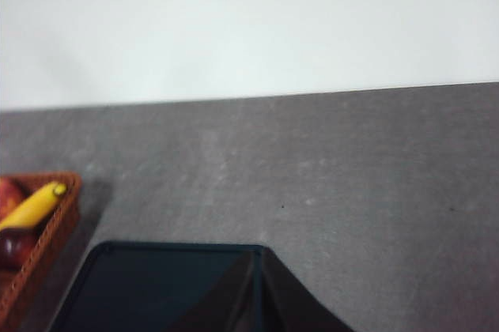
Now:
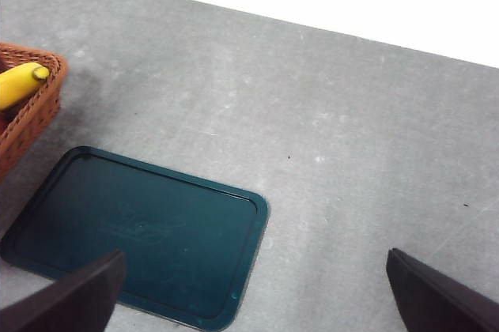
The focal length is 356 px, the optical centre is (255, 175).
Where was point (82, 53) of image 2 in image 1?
[92, 166]
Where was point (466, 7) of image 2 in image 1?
[401, 45]
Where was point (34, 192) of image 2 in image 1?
[68, 292]
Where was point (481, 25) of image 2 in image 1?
[420, 55]
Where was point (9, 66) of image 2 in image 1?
[34, 190]
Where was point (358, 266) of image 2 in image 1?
[366, 288]
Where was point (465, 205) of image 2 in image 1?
[451, 209]
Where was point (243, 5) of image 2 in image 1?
[219, 93]
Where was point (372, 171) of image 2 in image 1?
[358, 201]
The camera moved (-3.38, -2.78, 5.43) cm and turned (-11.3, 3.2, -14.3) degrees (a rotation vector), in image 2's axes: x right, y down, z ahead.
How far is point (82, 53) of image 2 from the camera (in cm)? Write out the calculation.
Same point in image 1: (92, 166)
Lens distortion: small
Without the rotation = (92, 166) rotated by (11.3, -3.2, 14.3) degrees = (78, 48)
Shift in y = 48 - 53 = -5 px, too small to triangulate
Depth ≈ 57.2 cm
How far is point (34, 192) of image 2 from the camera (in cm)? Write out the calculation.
Same point in image 1: (68, 292)
Lens distortion: small
Without the rotation = (68, 292) rotated by (11.3, -3.2, 14.3) degrees = (34, 170)
Shift in y = 170 - 192 = -22 px
Pixels from centre = 170 - 175 = -5 px
Depth = (focal length × move down - pixels from centre × move ahead) / shift = (356 × (-2.78) - (-5) × 5.43) / (-22) = (-989.68 - (-27.15)) / (-22) = -962.53 / (-22) = 43.8 cm
